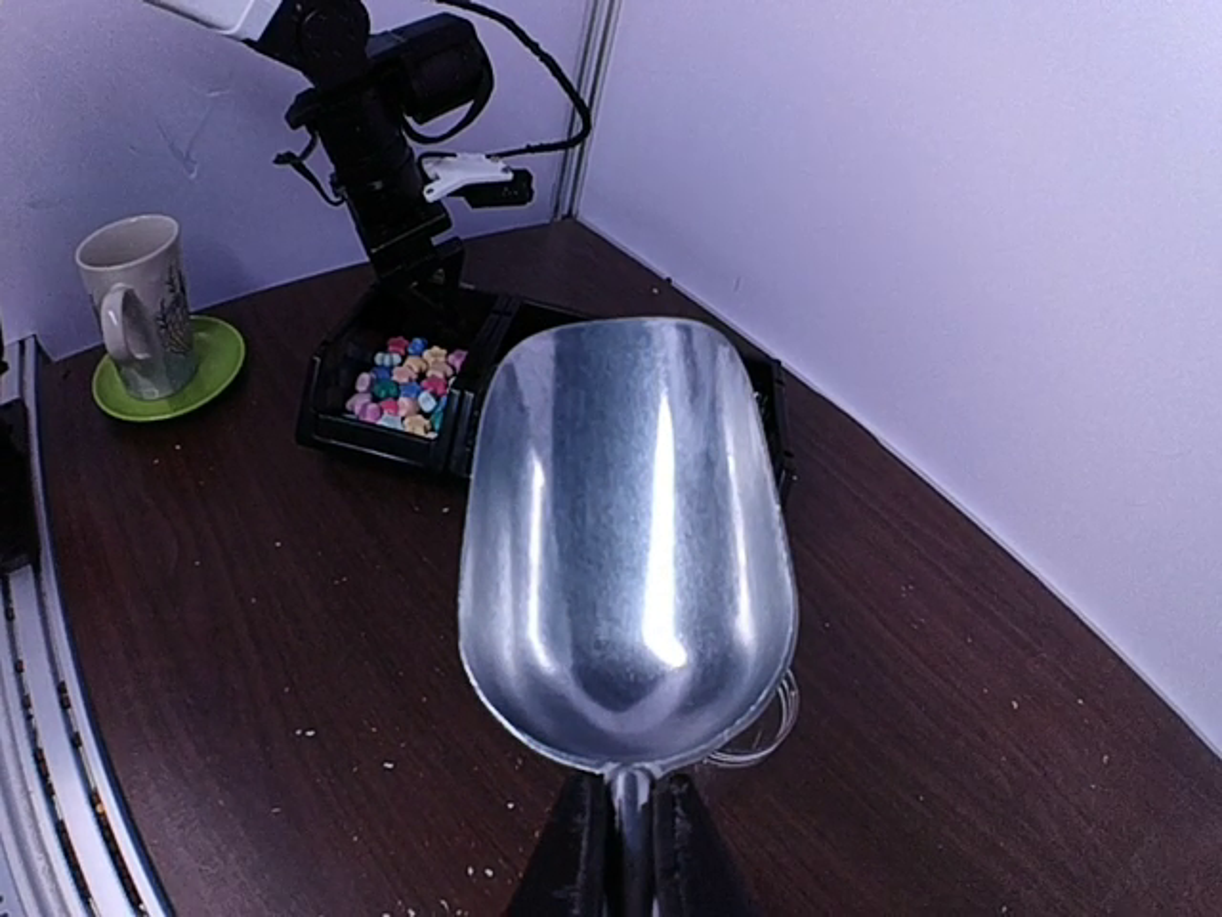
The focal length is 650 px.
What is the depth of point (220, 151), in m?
0.537
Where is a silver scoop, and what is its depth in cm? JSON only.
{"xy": [631, 597], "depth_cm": 11.1}
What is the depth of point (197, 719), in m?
0.306
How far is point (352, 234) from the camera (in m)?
0.716
